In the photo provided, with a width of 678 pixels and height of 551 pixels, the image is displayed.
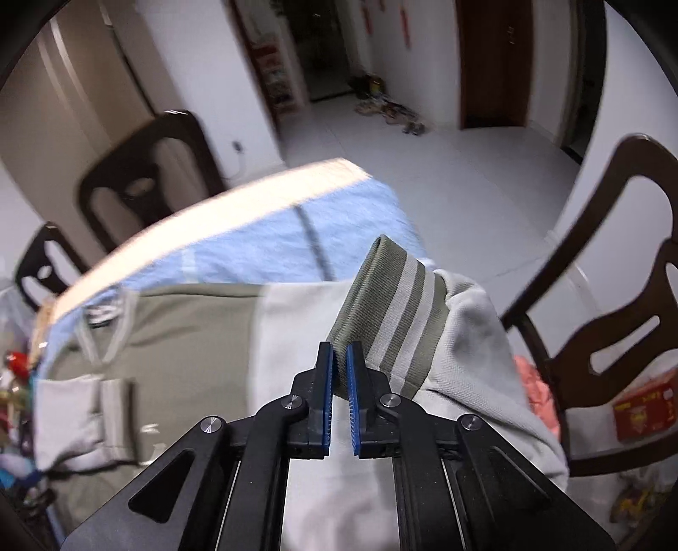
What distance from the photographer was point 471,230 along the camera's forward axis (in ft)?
3.859

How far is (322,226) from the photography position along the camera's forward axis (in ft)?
0.857

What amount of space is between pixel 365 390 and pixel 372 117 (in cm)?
253.6

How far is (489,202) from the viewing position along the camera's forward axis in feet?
4.108

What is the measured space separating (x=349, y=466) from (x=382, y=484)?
26mm

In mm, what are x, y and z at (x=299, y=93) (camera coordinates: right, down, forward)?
(-419, -2104, 2317)

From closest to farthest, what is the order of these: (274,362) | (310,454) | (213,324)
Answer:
1. (310,454)
2. (274,362)
3. (213,324)

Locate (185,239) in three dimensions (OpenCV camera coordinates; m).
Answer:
(-0.208, -0.059, 0.310)

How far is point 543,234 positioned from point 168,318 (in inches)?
62.58

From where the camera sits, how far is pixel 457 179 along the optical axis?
139.2 centimetres

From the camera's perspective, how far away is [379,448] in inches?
2.51

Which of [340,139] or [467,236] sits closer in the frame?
[467,236]

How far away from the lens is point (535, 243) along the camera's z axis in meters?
1.060

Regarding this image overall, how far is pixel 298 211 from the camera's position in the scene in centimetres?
28.5

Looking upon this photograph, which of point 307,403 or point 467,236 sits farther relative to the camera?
point 467,236

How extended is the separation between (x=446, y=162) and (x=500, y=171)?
0.391 m

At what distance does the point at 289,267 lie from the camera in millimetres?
245
